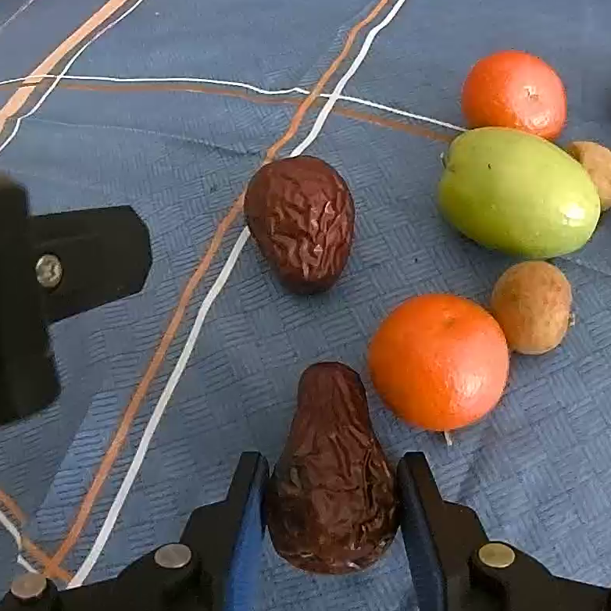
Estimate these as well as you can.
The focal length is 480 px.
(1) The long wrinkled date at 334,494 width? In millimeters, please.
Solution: I'd say 27 millimeters.
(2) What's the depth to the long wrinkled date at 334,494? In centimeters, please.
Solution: About 9.9 centimeters from the camera.
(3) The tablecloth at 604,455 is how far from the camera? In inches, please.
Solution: Roughly 4.6 inches from the viewpoint.
